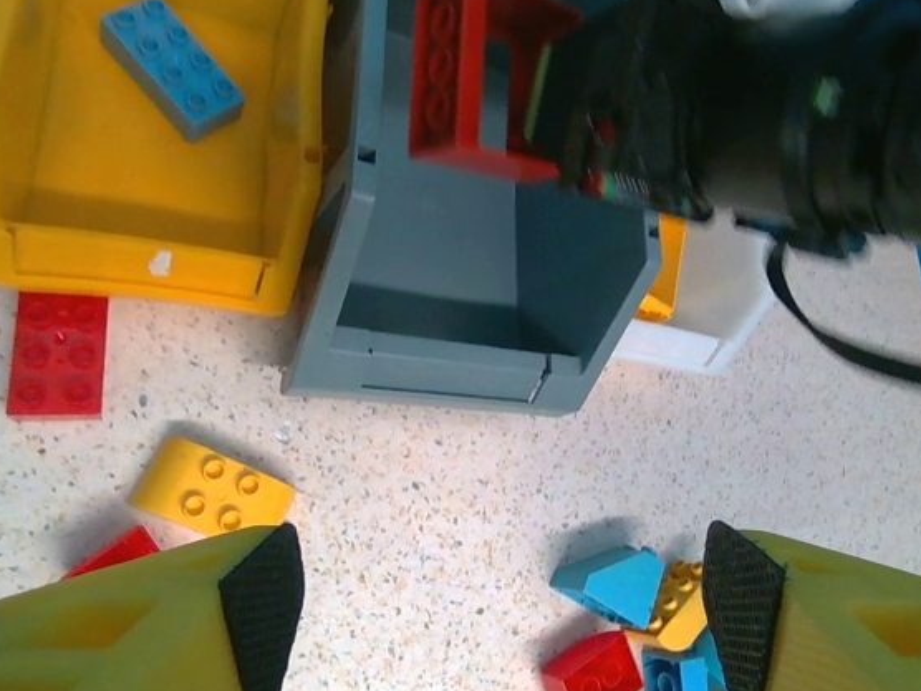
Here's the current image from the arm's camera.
**Question:** Moving the yellow bin at 148,242 which way, right or left, would make it more off-centre in the picture?
**Answer:** left

**Question:** Rotating the picture 90 degrees counterclockwise, which would sit farther left, the yellow brick at 214,488 or the flat red brick at 57,355?
**Answer:** the flat red brick

**Question:** Starting at the flat red brick at 57,355 in the picture, which horizontal direction leads toward the yellow brick at 214,488, right or left?
**Answer:** right

**Question:** Starting at the yellow brick at 214,488 in the picture, which direction, left or right, leads horizontally to the flat red brick at 57,355?
**Answer:** left

